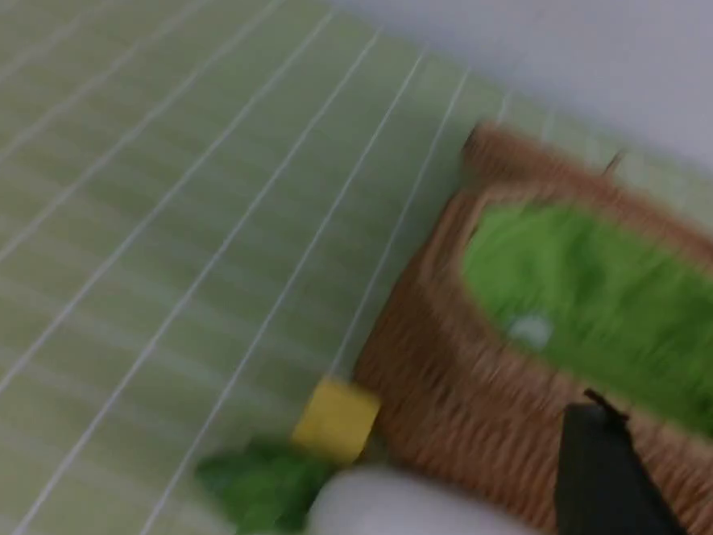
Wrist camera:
the surface at x=640, y=513 vs the surface at x=515, y=435 farther	the surface at x=515, y=435
the surface at x=625, y=438 depth estimate	9.9 centimetres
the surface at x=453, y=286 depth (from camera)	34.1 centimetres
